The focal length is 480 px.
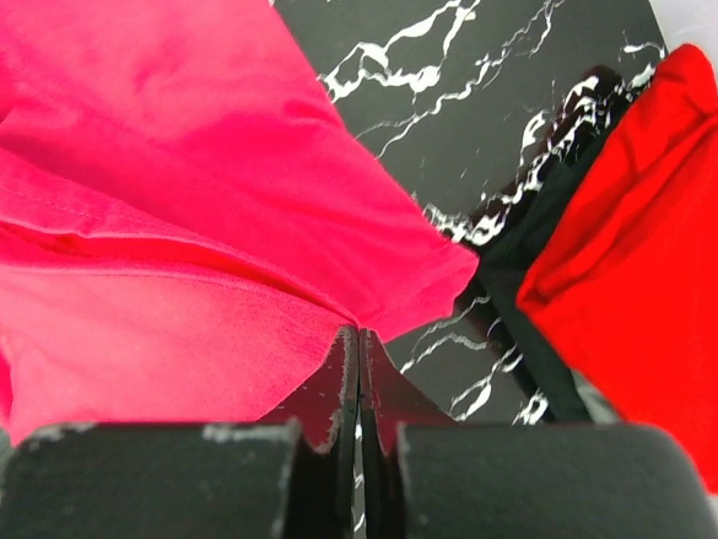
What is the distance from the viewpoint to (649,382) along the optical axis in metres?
0.295

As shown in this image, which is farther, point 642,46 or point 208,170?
point 642,46

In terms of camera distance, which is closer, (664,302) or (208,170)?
(208,170)

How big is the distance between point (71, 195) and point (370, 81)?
17.0 centimetres

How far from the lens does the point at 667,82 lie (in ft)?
1.020

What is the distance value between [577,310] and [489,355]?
93 millimetres

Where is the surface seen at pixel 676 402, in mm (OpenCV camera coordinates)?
(206, 86, 304)

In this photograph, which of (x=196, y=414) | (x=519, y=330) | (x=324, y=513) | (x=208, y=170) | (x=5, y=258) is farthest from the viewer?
(x=519, y=330)

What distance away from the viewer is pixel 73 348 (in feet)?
0.706

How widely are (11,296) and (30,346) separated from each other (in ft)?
0.086

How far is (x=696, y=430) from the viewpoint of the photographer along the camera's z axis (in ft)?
1.037

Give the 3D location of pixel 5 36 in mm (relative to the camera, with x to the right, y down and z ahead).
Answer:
(-154, -102, 211)

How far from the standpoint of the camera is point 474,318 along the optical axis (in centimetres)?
33.8

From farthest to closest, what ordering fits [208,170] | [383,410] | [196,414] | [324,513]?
[208,170] > [196,414] > [383,410] > [324,513]

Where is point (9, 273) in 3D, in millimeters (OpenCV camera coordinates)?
(-145, 2, 198)

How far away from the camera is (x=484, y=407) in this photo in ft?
1.169

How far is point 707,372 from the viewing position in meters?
0.305

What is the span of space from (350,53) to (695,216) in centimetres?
22.5

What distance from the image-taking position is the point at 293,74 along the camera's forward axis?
0.836ft

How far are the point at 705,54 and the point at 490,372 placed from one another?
27.7 centimetres

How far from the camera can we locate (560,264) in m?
0.280

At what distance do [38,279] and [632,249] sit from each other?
29.6 cm

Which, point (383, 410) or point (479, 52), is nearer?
point (383, 410)
